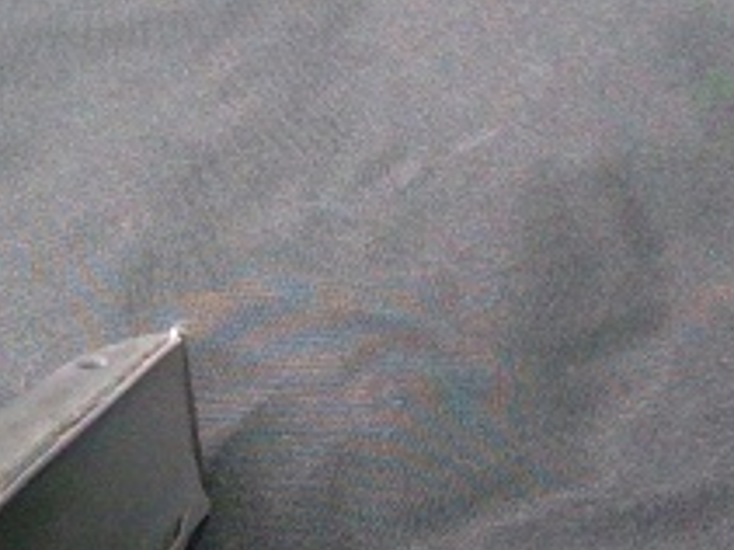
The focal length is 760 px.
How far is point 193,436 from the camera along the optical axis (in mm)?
85

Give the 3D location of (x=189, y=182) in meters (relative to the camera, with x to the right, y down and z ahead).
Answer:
(-0.026, -0.014, 0.123)

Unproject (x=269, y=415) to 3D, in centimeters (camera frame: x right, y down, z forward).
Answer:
(-1.2, 1.9, 10.3)

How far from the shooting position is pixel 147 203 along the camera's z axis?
0.402 ft

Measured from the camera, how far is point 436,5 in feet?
0.443

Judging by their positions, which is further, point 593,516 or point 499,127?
point 499,127

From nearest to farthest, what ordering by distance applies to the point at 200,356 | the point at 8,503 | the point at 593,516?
the point at 8,503 → the point at 593,516 → the point at 200,356

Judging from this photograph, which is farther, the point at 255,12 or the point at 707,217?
the point at 255,12

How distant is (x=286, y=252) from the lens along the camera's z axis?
0.376 ft

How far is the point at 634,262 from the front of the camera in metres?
0.103

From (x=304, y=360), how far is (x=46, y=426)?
0.136 ft

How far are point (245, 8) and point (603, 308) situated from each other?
8.4 centimetres

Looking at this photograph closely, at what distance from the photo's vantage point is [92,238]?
0.121 m

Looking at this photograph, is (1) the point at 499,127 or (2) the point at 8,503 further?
(1) the point at 499,127

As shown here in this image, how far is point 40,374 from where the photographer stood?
0.109 m

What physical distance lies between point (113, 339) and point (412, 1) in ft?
0.248

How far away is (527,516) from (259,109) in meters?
0.078

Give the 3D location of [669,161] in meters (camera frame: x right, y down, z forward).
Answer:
(0.046, -0.017, 0.111)

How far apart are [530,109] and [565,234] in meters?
0.024

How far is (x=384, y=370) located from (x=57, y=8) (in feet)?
0.306

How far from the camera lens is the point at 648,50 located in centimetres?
12.2

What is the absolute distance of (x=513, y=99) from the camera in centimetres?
12.2

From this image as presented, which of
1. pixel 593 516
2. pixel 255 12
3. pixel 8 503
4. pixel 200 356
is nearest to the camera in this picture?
pixel 8 503
